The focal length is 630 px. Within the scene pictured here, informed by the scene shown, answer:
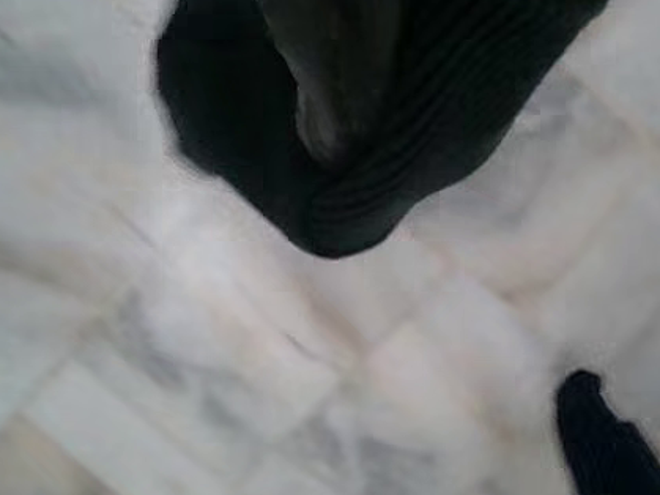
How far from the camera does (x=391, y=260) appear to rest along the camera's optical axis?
0.747 meters

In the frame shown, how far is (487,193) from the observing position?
71.7cm

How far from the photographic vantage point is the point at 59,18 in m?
0.637

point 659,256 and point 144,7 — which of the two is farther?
point 659,256

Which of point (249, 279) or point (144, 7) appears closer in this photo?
point (144, 7)

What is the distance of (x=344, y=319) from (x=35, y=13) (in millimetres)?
470

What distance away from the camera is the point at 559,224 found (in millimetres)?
734

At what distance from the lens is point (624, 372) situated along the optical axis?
820 millimetres

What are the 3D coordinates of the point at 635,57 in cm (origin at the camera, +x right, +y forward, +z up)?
(33.5, 66.4, 20.8)

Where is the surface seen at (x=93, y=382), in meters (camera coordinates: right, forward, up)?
(-0.293, 0.806, -0.167)

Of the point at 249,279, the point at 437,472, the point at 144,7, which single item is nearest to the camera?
the point at 144,7

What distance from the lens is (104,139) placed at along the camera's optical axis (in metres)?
0.684

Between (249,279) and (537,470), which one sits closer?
(249,279)

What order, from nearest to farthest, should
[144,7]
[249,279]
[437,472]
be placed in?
[144,7]
[249,279]
[437,472]

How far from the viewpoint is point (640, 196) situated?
28.43 inches

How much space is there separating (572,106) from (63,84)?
0.546 m

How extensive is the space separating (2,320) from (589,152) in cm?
71.4

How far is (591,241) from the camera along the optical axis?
0.743 meters

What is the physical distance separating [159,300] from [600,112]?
0.553 metres

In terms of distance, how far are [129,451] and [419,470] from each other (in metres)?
0.391

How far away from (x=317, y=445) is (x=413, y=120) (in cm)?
83.6

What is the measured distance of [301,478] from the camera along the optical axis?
34.61 inches

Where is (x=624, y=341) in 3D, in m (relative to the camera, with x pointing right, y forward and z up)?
(0.383, 0.800, -0.121)
